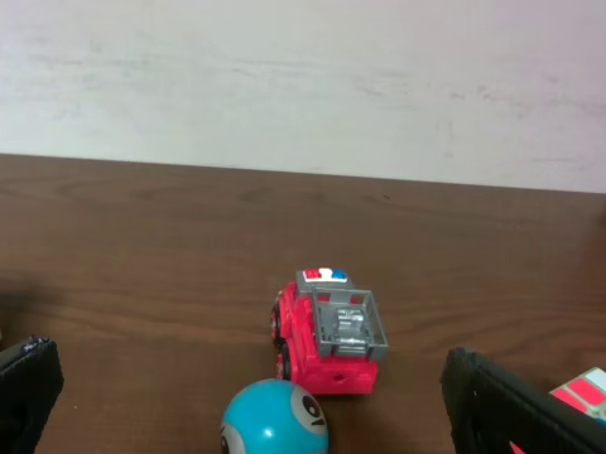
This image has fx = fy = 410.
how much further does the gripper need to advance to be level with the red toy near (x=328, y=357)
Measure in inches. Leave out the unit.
4.2

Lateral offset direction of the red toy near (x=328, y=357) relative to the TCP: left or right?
right

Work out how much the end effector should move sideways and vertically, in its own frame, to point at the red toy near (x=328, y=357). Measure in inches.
right by 1.8 and down by 3.6

